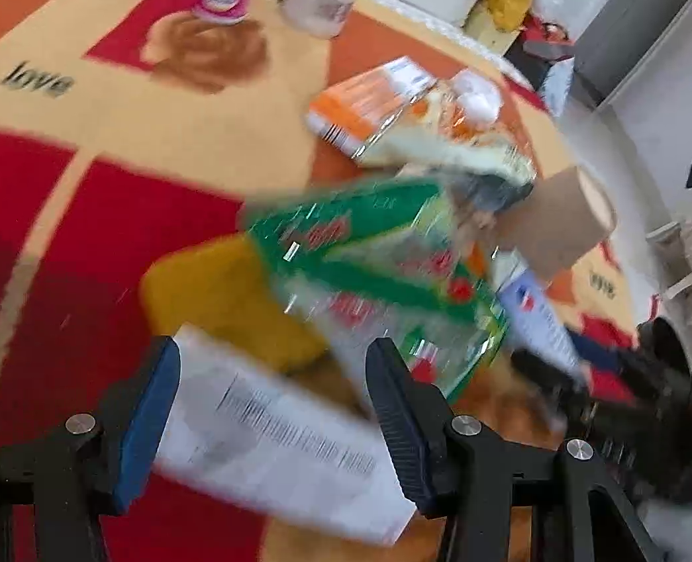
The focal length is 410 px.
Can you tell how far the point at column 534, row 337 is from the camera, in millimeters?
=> About 241mm
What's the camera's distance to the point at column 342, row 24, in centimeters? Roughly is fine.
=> About 35cm
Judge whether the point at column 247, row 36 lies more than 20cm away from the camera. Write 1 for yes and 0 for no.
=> 1
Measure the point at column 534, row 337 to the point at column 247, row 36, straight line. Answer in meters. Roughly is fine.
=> About 0.33m
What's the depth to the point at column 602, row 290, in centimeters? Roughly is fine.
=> About 36cm
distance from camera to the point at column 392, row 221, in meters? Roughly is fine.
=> About 0.18m
